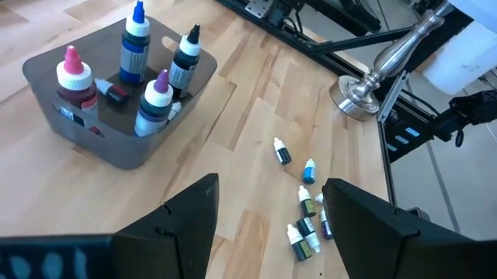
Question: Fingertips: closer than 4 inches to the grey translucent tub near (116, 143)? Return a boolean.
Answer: False

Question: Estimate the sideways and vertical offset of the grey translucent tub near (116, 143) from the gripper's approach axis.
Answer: Left: 5.9 inches / down: 1.4 inches

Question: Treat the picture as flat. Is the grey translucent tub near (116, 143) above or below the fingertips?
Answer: Above

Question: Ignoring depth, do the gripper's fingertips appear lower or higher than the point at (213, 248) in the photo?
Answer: Higher

